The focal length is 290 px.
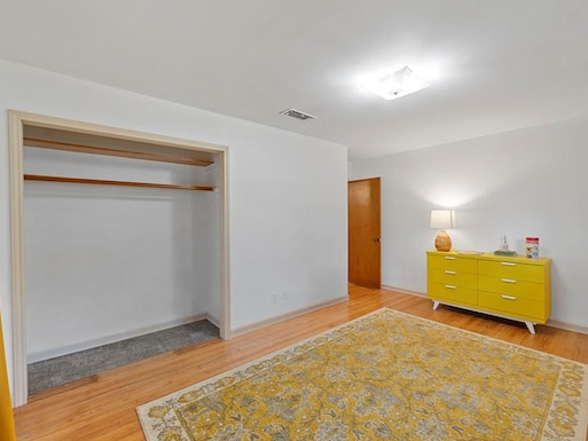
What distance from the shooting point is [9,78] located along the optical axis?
6.98 ft

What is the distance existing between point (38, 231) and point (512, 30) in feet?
13.5

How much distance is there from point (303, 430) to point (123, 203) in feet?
9.55

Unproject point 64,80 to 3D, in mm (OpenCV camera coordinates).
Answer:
(-1747, -1075, 2313)

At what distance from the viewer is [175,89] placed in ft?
8.34

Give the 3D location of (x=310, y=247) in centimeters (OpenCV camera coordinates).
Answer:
(24, 38, 400)

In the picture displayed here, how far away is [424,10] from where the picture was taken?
1473mm

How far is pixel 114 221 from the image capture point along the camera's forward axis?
10.9 feet

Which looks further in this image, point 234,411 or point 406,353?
point 406,353

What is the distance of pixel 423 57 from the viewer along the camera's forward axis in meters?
1.91

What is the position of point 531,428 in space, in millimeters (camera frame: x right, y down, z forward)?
(1460, 1279, 1708)

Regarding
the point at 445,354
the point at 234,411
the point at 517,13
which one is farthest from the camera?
the point at 445,354

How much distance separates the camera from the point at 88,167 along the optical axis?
317 cm

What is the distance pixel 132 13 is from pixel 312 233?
2.99 meters

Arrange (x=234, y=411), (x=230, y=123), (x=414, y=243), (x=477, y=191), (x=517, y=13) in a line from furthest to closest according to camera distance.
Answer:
(x=414, y=243)
(x=477, y=191)
(x=230, y=123)
(x=234, y=411)
(x=517, y=13)

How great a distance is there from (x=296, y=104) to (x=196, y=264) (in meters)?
2.38

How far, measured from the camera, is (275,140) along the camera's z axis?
3.59 meters

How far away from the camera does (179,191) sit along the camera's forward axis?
3.72m

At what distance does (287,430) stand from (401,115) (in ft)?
9.77

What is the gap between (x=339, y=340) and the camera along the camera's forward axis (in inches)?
118

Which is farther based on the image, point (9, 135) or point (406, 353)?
point (406, 353)

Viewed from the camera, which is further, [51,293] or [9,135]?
[51,293]

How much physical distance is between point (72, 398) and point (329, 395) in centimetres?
190
